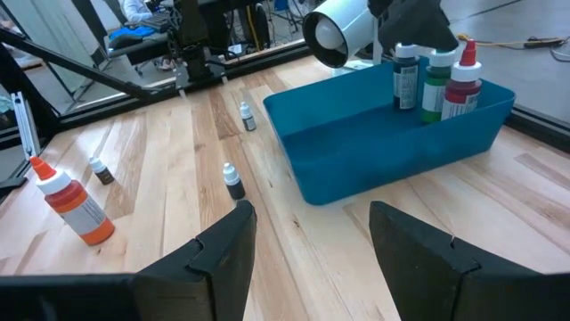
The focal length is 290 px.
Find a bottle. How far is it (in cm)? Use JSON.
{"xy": [68, 199], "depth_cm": 30.5}
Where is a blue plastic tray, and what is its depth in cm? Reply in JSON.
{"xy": [354, 160], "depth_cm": 28.9}
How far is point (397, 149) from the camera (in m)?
0.296
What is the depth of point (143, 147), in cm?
52.8
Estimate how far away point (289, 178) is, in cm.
37.2
